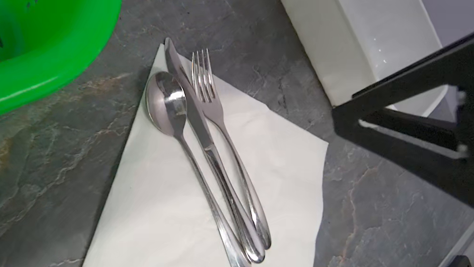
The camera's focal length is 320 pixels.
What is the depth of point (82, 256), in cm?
20.5
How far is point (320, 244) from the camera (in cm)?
31.0
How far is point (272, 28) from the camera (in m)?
0.340
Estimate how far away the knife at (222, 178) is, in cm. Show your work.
Real span ≈ 18.4 cm
Edges: (164, 49), (260, 262)
Apparent span = √((260 − 164)² + (262 − 49)²) = 234 px
Distance from the camera = focal length × real span ÷ apparent span = 320 × 18.4 ÷ 234 = 25.2 cm
